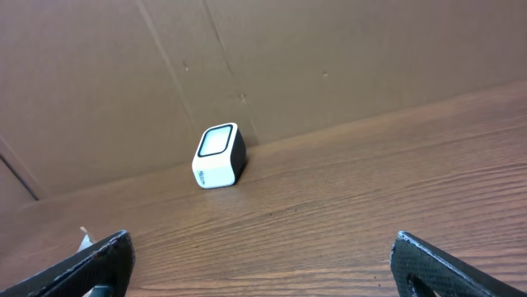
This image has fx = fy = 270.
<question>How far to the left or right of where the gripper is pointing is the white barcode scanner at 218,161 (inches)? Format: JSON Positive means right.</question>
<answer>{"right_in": -3.3}</answer>
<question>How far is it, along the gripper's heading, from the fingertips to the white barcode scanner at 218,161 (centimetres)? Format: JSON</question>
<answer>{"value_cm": 38.5}</answer>
